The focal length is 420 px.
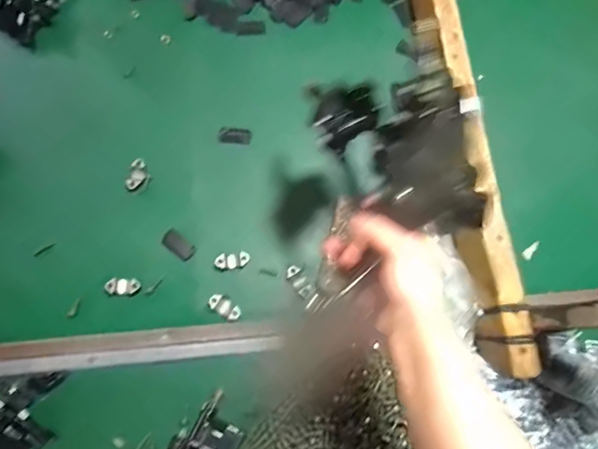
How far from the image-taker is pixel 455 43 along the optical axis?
565 mm

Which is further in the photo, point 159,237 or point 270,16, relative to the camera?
point 270,16

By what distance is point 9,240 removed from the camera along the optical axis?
59.8cm

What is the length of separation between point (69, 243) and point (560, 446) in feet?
2.204

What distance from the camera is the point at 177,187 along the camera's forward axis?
0.624m

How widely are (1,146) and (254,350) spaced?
476 millimetres

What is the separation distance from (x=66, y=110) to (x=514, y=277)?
65.9cm

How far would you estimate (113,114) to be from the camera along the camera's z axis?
25.45 inches

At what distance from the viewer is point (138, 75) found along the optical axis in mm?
677

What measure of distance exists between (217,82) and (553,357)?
60.6 cm

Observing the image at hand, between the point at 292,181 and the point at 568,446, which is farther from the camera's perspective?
the point at 292,181

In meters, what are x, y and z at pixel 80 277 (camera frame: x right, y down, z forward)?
(-0.299, 0.072, 0.583)

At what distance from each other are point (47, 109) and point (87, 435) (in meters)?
0.464

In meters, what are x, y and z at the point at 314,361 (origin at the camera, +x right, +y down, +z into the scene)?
(0.021, 0.176, 0.539)

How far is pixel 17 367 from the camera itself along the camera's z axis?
55.2 cm

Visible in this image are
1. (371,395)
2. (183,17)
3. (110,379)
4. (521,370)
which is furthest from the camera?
(183,17)

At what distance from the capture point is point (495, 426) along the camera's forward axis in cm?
34.0

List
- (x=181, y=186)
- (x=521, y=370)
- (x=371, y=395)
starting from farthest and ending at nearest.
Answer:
(x=181, y=186)
(x=371, y=395)
(x=521, y=370)

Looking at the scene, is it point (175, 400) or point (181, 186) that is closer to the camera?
point (175, 400)

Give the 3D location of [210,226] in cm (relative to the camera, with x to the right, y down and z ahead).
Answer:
(-12.6, 0.2, 60.3)

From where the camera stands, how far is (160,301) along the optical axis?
0.581m

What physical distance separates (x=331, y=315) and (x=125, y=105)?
44.5cm

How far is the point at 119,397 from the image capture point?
0.556 meters
